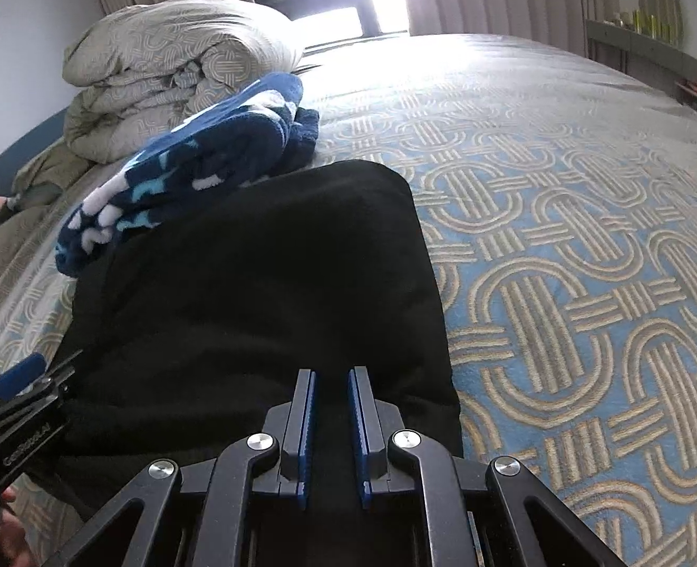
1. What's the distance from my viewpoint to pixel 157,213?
~24.4 cm.
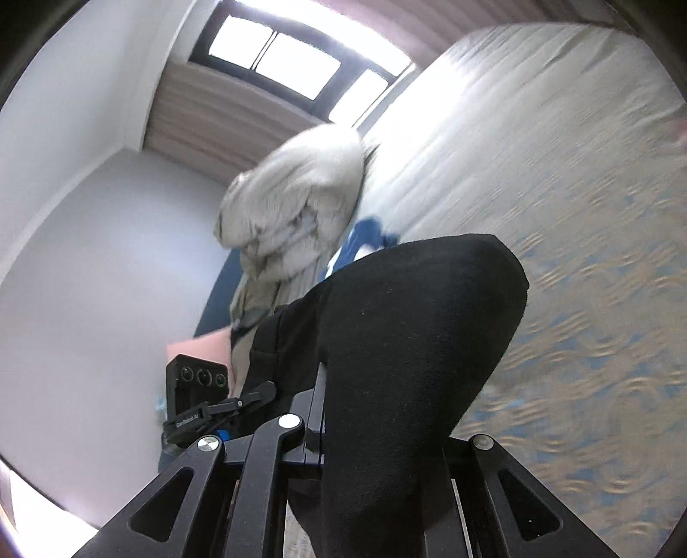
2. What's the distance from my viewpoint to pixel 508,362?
~23.3 cm.
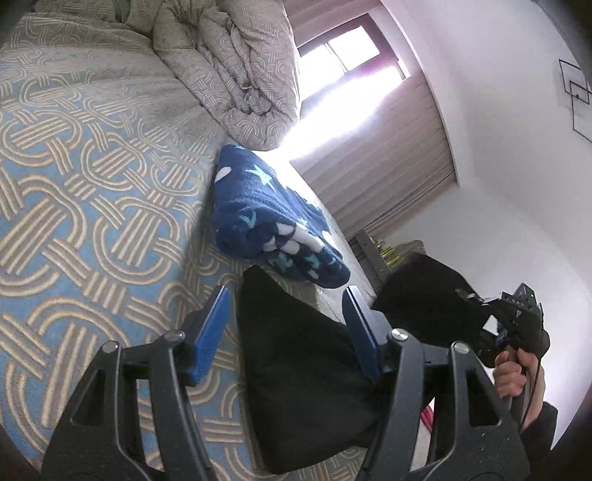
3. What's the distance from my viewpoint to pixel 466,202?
~254.1 cm.
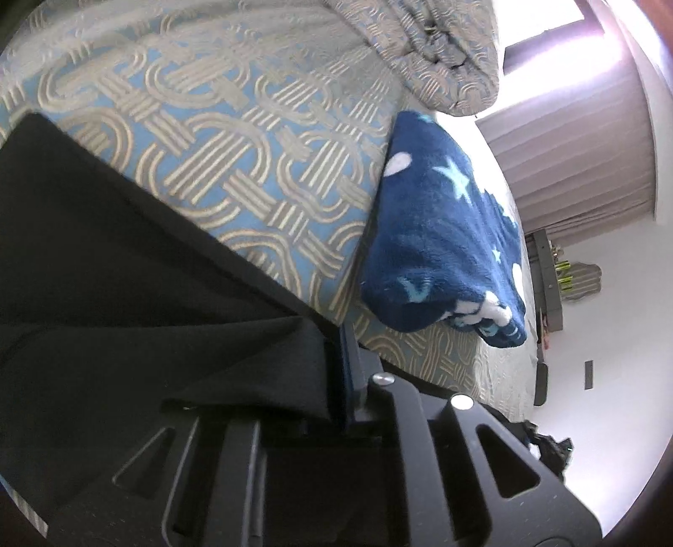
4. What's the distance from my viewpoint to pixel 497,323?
~17.8 cm.
